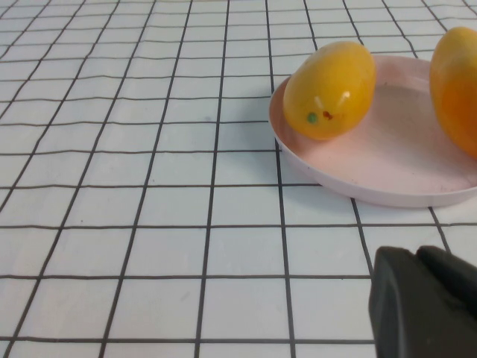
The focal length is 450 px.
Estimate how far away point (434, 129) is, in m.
0.352
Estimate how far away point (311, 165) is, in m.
0.328
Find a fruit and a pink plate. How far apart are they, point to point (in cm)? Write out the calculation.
Fruit: pixel (330, 91), depth: about 29.9 cm
Pink plate: pixel (396, 160), depth: about 32.8 cm
Offset across the image: about 7.0 cm
Depth offset = 32.8 - 29.9 = 2.9 cm
Total distance = sqrt(offset across the image^2 + depth offset^2) = sqrt(7.0^2 + 2.9^2) = 7.6 cm
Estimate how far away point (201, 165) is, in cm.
33.9
